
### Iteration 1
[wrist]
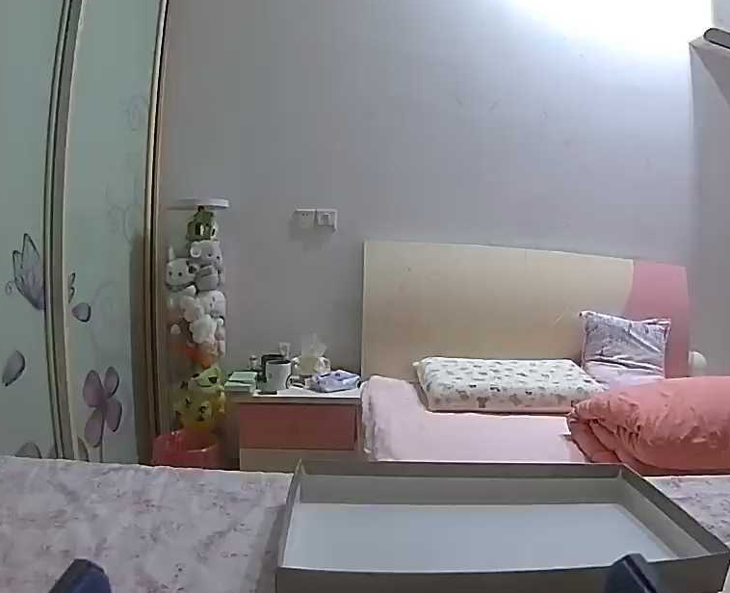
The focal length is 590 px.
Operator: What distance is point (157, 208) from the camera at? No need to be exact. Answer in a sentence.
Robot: The distance between the lens and point (157, 208) is 239 cm.

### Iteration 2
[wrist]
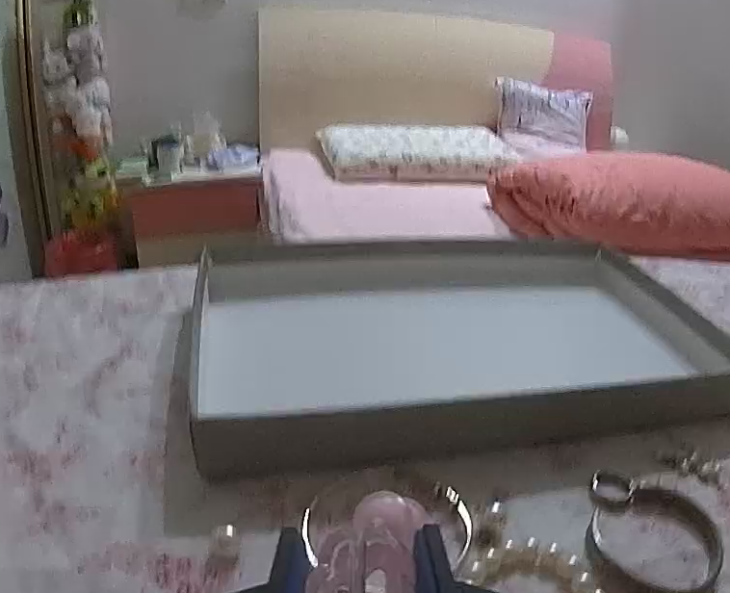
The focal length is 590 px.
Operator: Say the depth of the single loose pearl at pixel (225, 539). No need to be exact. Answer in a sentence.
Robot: The estimated depth of the single loose pearl at pixel (225, 539) from the camera is 22 cm.

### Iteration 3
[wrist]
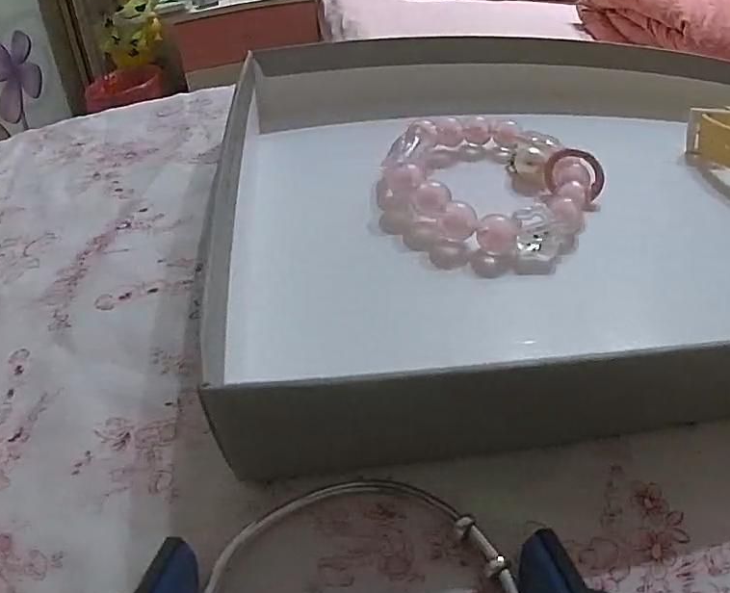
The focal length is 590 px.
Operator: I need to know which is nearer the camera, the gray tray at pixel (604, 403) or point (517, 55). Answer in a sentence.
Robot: Checking the gray tray at pixel (604, 403) against point (517, 55), the one with less depth is the gray tray at pixel (604, 403).
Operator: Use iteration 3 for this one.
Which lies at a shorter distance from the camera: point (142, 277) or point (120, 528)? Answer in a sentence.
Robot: Point (142, 277) and point (120, 528) differ in depth, and the closer of them is point (120, 528).
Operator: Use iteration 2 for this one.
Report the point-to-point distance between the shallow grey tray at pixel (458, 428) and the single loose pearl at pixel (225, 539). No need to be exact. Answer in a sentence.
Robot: Between the shallow grey tray at pixel (458, 428) and the single loose pearl at pixel (225, 539), the distance is 12 cm.
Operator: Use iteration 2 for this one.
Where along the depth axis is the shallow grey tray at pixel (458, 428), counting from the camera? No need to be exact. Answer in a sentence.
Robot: Measured from the camera, the shallow grey tray at pixel (458, 428) is 26 cm away.
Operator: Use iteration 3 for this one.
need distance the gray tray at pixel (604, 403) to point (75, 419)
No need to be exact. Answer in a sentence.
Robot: Between the gray tray at pixel (604, 403) and point (75, 419), the distance is 14 cm.
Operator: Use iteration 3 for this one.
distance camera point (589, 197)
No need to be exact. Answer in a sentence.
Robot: Point (589, 197) lies at roughly 21 cm from the camera.
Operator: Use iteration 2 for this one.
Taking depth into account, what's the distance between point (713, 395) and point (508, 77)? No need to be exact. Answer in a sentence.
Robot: The vector from point (713, 395) to point (508, 77) has a length of 222 cm.
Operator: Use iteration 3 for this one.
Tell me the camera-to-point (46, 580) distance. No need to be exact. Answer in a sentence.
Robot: Measured from the camera, point (46, 580) is 12 cm away.
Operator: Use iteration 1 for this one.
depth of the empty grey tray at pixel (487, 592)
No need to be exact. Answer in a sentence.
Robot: The distance from the camera to the empty grey tray at pixel (487, 592) is 33 cm.
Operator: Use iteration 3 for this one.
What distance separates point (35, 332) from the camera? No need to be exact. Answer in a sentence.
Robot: Measured from the camera, point (35, 332) is 18 cm away.
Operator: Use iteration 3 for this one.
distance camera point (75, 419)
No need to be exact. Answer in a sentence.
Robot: The depth of point (75, 419) is 15 cm.
